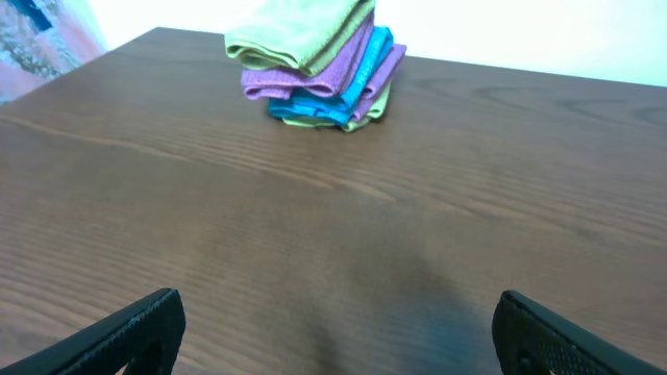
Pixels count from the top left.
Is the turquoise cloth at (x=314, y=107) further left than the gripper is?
Yes.

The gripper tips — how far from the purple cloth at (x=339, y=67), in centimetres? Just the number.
28.6

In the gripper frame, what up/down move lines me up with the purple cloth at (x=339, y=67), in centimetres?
3.2 up

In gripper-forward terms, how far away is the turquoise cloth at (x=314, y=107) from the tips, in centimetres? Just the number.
30.4

